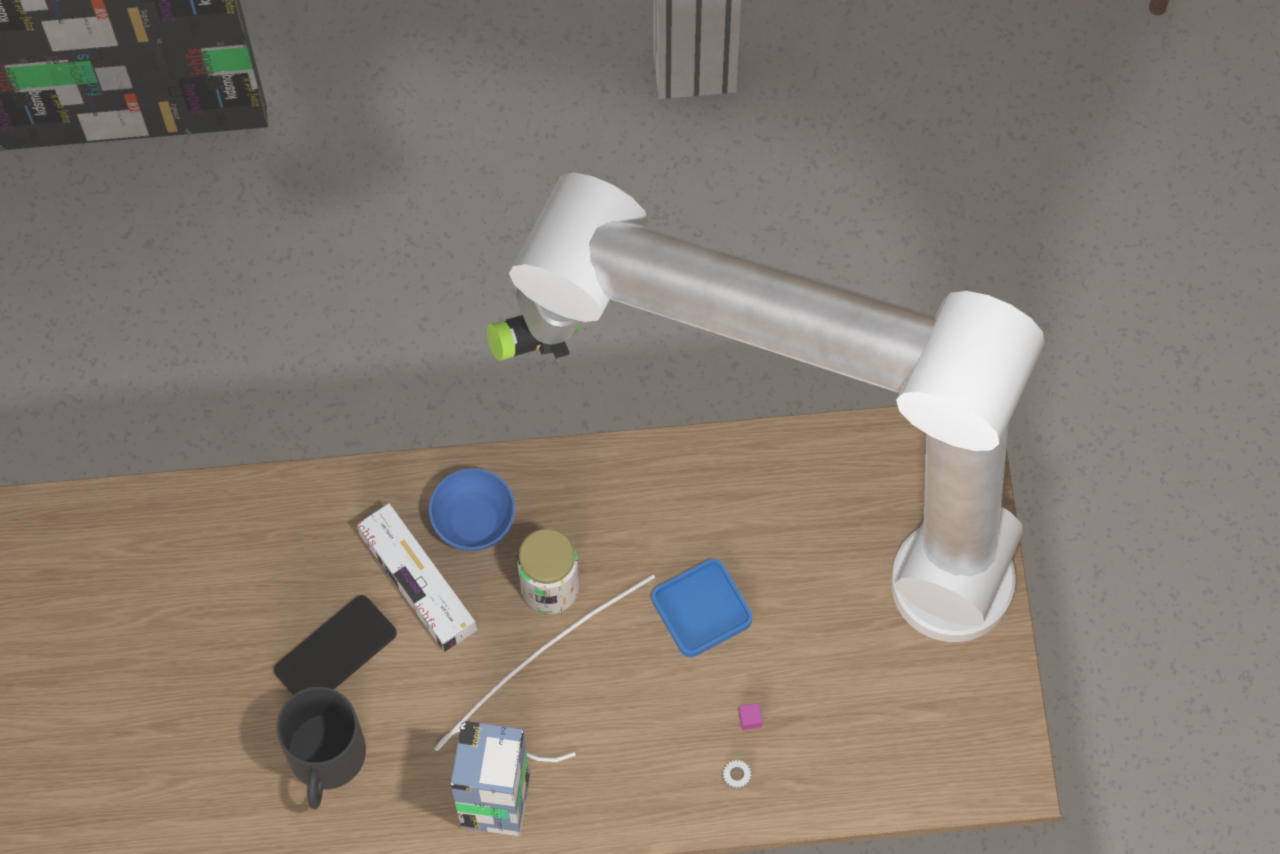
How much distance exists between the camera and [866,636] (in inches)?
139.85

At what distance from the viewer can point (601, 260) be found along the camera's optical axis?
125.16 inches

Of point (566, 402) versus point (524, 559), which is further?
point (566, 402)

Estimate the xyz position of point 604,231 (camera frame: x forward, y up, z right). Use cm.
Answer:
(318.9, 20.6, -3.7)

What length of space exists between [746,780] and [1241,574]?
1.323 m

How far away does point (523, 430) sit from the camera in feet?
15.151

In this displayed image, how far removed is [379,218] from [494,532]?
126.3cm

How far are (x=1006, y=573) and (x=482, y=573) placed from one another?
617 mm

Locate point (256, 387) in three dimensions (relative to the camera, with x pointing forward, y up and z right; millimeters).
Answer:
(4646, 61, -589)

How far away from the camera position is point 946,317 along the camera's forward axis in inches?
117.67

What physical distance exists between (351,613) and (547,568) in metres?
0.261

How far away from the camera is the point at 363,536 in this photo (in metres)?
3.580

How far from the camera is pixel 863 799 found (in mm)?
3481

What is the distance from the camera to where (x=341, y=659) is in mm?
3536

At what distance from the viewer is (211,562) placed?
358.9cm

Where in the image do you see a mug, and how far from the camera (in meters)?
(321, 740), 3.505 meters

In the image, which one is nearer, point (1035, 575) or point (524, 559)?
point (524, 559)
